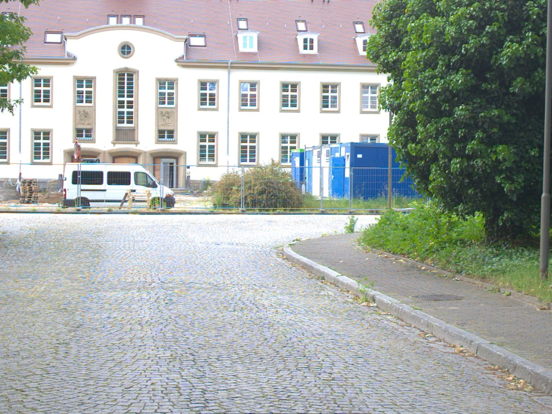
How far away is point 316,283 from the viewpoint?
1877cm

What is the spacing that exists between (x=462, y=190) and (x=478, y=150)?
1.65 meters

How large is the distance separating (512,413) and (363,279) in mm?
10110

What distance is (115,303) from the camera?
47.9 ft

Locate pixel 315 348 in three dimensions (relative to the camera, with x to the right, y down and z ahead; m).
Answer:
(0.36, 1.30, 10.90)

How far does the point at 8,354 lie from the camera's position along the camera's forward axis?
35.1 ft

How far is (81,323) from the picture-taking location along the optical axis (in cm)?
1280

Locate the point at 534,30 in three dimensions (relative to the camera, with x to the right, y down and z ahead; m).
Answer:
(3.89, -2.64, 17.79)

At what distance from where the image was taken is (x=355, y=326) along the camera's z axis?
1325 centimetres

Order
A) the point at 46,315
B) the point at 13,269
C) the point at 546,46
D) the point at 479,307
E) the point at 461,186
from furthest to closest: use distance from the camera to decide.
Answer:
the point at 13,269
the point at 461,186
the point at 546,46
the point at 479,307
the point at 46,315

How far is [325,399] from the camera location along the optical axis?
845 cm

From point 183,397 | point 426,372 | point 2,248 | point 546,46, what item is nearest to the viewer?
point 183,397

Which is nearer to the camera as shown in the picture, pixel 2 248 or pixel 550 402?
pixel 550 402

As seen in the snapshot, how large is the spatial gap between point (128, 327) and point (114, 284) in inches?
193

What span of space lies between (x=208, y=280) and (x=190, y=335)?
650 centimetres

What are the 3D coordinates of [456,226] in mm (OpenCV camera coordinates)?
(3372, 360, 22036)

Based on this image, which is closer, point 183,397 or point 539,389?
point 183,397

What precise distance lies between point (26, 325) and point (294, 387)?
4.97 meters

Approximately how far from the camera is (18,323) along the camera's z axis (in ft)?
43.0

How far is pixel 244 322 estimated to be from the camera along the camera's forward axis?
12.9m

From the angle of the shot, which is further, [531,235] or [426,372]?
[531,235]

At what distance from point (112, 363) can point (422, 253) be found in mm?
11955

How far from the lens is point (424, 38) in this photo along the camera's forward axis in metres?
19.5
